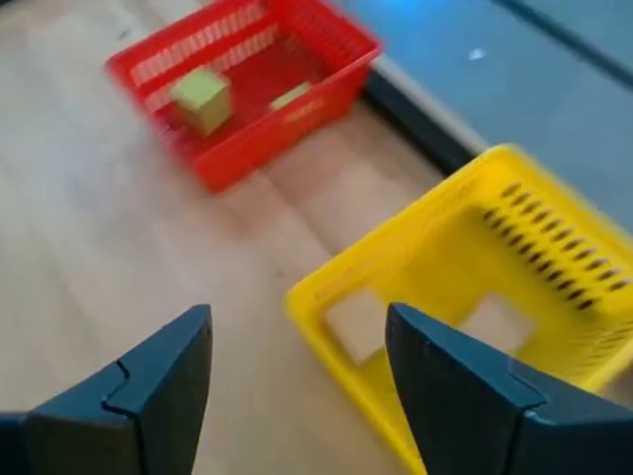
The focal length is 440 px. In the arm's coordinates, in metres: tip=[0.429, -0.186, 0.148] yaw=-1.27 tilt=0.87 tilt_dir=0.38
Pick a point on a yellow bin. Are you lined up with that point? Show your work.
Yellow bin: pixel (454, 260)
Going straight down, the gripper lands at: (304, 415)
Error right in the picture: about 0.098 m
Error up in the picture: about 0.089 m
Picture right, in the arm's axes = (cos(yaw), sin(yaw)) = (cos(-1.27), sin(-1.27)) = (0.296, -0.955)
Picture up, in the arm's axes = (-sin(yaw), cos(yaw)) = (0.955, 0.296)
Move = error right * picture right + error up * picture up = 0.098 * (0.296, -0.955) + 0.089 * (0.955, 0.296) = (0.114, -0.067) m
New position = tip + move = (0.429, -0.186) + (0.114, -0.067) = (0.543, -0.253) m
Distance to move = sqrt(0.114^2 + (-0.067)^2) = 0.132 m
Lined up (within 0.02 m)? 0.132 >= 0.02, so no
